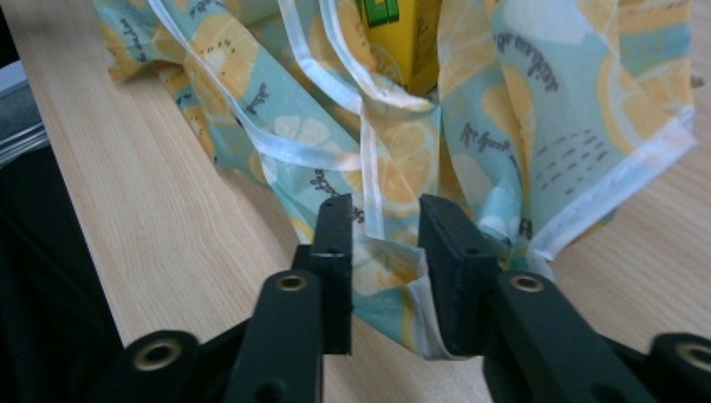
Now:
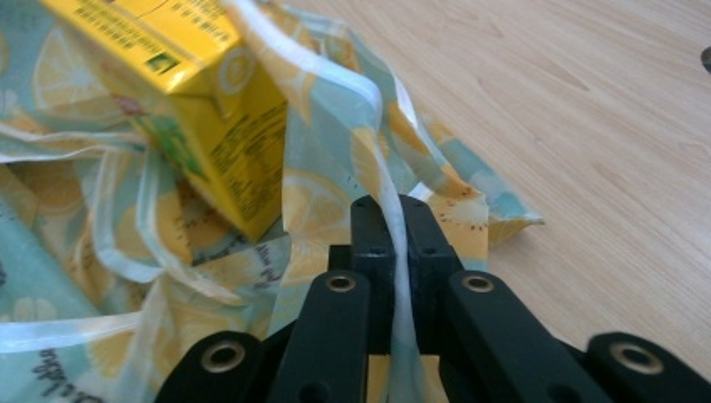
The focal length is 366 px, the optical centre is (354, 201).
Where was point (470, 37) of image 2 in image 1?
out of view
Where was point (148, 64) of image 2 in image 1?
out of view
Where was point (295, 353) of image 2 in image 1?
on the gripper
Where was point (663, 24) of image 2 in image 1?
out of view
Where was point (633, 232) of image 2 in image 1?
out of view
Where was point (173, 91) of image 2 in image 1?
out of view
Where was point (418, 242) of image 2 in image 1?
on the gripper
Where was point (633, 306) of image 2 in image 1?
out of view
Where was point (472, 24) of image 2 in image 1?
out of view
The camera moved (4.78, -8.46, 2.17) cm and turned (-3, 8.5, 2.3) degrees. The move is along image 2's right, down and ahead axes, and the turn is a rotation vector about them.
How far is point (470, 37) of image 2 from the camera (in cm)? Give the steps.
Same point in image 1: out of view, so can't triangulate
Estimated depth ≈ 26.9 cm
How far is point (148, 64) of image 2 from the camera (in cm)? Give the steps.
Same point in image 1: out of view, so can't triangulate
Estimated depth ≈ 9.7 cm
